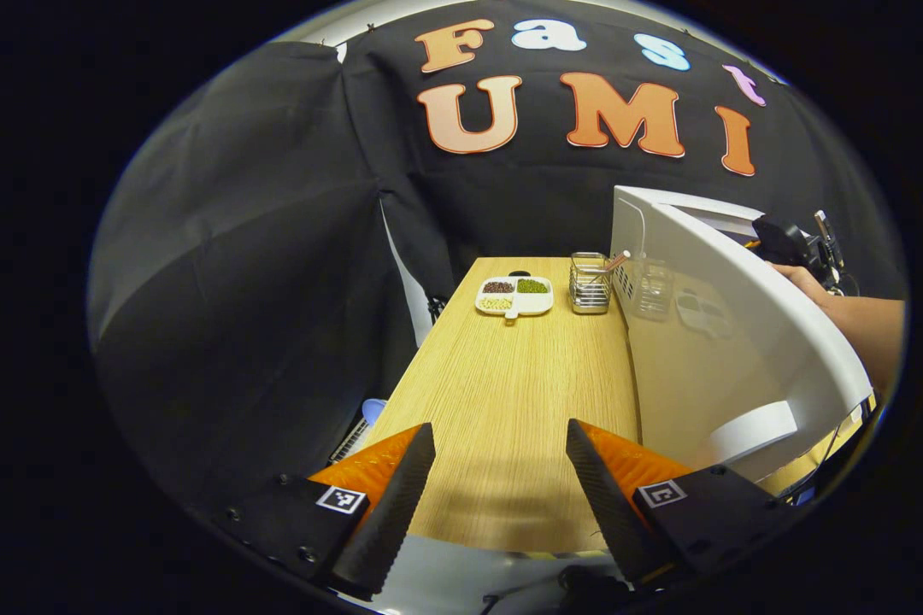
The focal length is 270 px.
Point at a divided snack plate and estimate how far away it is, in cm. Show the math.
Pixel: (531, 304)
Edge pixels: (475, 299), (552, 297)
Span in pixels = sqrt((552 - 475)^2 + (299 - 297)^2) = 77 px
Real span: about 16.4 cm
Depth = focal length * real span / span in pixels = 270 * 16.4 / 77 = 57.5 cm
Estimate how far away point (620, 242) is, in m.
0.50
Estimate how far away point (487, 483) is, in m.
0.24
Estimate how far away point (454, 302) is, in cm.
60.3
